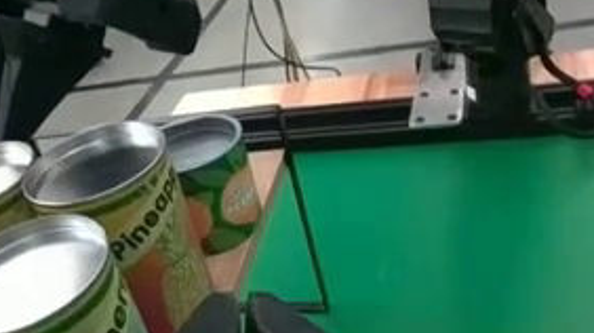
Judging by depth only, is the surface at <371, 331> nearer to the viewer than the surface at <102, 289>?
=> No
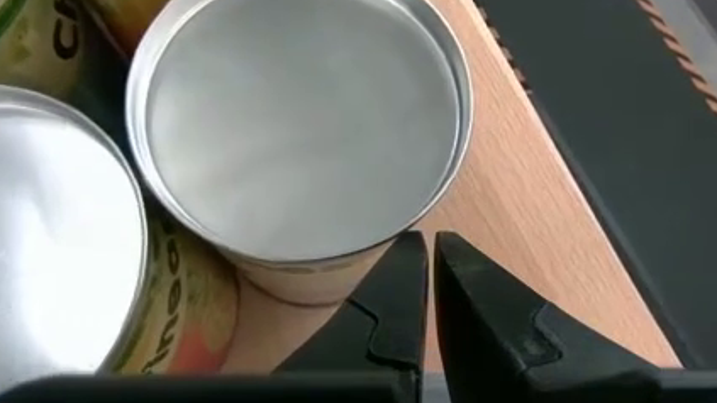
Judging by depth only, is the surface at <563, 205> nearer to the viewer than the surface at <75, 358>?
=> No
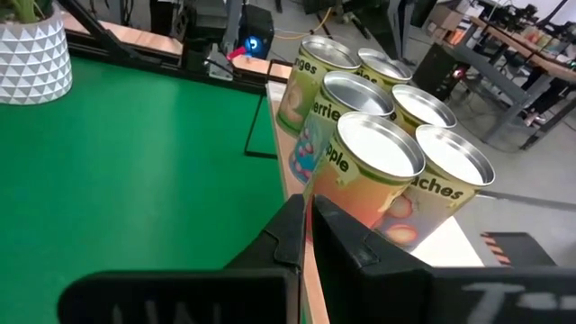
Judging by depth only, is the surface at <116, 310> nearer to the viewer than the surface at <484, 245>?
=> Yes
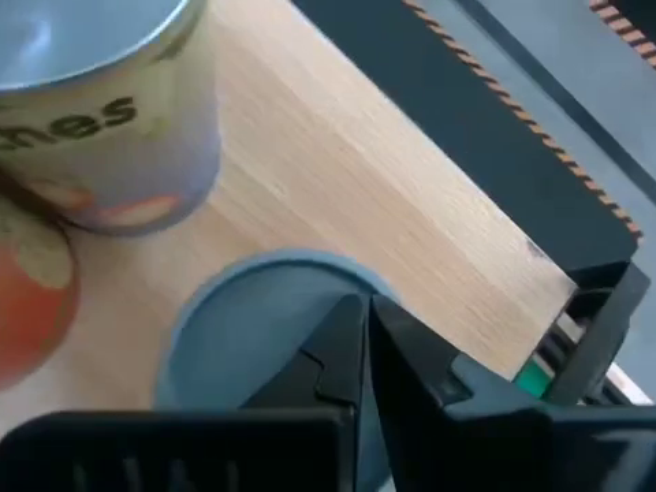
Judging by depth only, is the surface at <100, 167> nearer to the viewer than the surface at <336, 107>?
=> Yes
